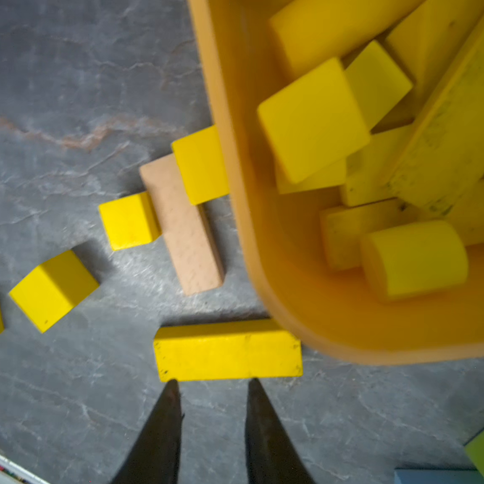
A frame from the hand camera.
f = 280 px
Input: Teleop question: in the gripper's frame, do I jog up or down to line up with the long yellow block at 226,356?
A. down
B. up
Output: A
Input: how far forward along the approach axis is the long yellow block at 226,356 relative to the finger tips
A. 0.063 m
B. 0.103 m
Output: A
